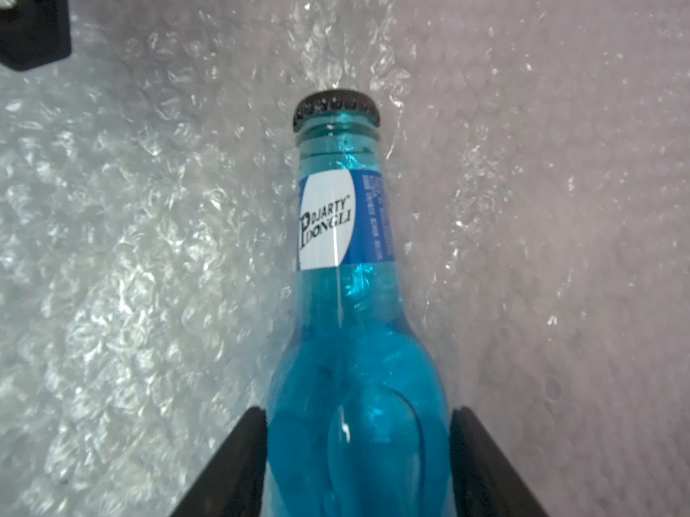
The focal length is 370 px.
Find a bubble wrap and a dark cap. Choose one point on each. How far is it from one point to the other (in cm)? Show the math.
Bubble wrap: pixel (63, 214), depth ≈ 12.9 cm
Dark cap: pixel (328, 101), depth ≈ 11.5 cm
Difference in the image plane ≈ 9.9 cm
Depth difference = 12.9 − 11.5 = 1.4 cm
Total distance = √(difference in the image plane² + depth difference²) = √(9.9² + 1.4²) = 10.0 cm
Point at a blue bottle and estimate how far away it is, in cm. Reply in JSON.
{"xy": [357, 407], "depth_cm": 8.6}
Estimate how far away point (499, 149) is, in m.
0.168
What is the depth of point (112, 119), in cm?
13.7
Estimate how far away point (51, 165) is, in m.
0.131
